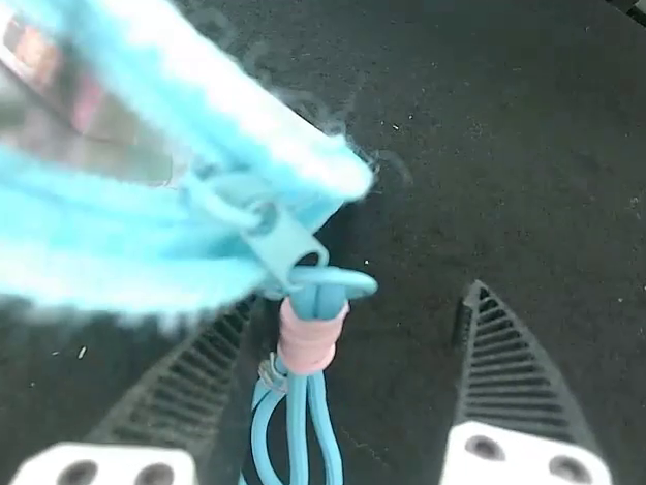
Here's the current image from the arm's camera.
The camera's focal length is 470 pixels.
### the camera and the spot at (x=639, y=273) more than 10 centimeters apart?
Yes

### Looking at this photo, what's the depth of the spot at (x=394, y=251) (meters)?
The depth is 0.237 meters.

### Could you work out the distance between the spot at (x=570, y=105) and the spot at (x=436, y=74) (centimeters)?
About 8.6 centimeters.

